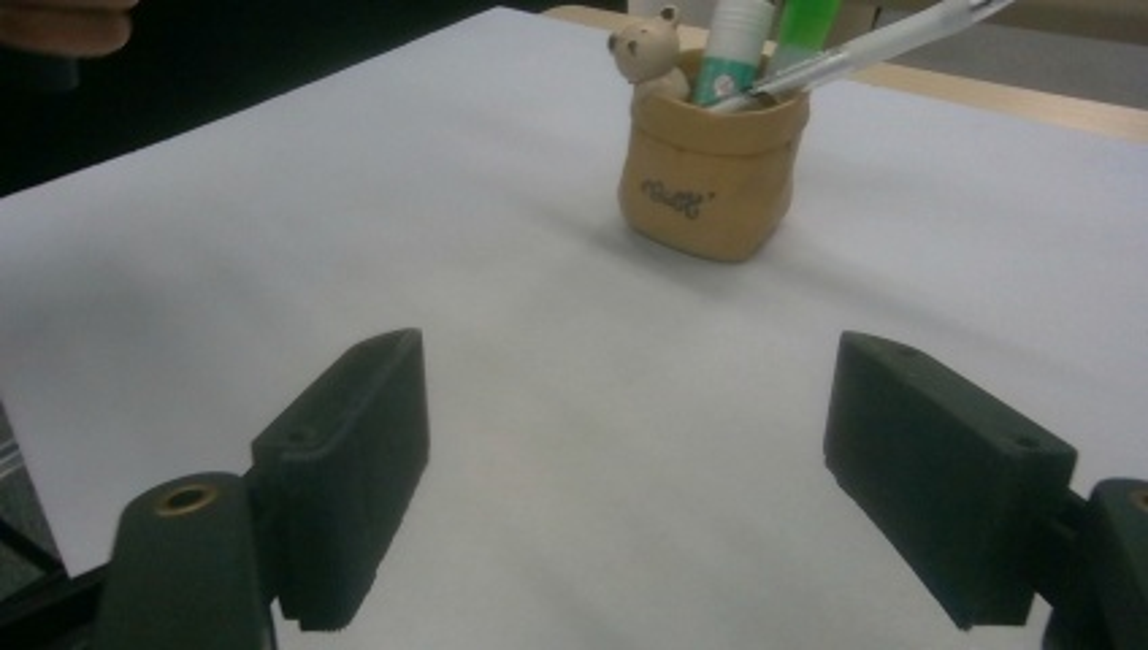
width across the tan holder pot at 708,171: 76 mm
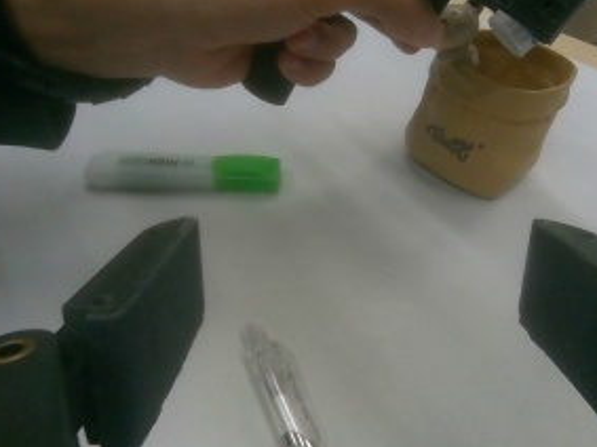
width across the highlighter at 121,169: 22 mm
